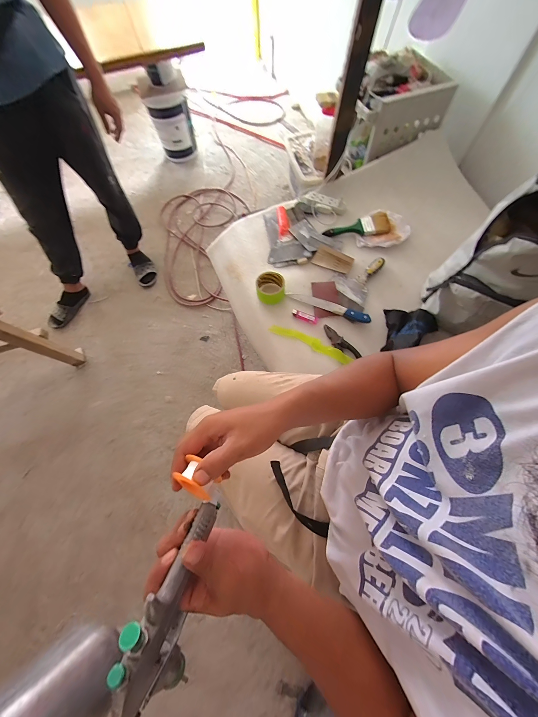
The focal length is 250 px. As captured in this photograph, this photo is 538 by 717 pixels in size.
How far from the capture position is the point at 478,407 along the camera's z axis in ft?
0.802

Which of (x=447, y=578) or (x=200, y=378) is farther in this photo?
(x=200, y=378)

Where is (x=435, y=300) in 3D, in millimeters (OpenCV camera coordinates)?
(443, -154, 678)

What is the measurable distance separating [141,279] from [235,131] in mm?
1583

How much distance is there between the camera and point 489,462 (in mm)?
219

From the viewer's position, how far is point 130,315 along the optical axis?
1388 mm

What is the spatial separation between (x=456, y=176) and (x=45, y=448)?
1.985 m

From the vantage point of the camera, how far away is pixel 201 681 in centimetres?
81.5

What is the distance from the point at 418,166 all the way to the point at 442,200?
0.147 m

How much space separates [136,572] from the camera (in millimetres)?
910

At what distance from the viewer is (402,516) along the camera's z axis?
267 millimetres

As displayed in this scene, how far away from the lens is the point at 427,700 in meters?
0.201

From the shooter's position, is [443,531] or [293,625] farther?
[293,625]

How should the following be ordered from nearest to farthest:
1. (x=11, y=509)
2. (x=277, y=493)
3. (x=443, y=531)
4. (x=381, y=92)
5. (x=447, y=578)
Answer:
1. (x=447, y=578)
2. (x=443, y=531)
3. (x=277, y=493)
4. (x=381, y=92)
5. (x=11, y=509)

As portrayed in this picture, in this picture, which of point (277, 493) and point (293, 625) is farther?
point (277, 493)

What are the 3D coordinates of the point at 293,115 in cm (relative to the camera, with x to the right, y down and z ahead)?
(20.2, -201.0, 210.2)

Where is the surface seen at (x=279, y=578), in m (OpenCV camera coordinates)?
(0.012, 0.251, 0.291)

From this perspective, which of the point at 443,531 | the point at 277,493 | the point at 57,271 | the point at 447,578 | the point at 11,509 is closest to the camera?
the point at 447,578

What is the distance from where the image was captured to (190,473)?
0.849 feet

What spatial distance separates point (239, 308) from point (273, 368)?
0.764ft

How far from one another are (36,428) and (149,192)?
1.702 m

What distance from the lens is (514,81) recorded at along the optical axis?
0.776m

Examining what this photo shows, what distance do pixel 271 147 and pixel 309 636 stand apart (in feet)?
8.200
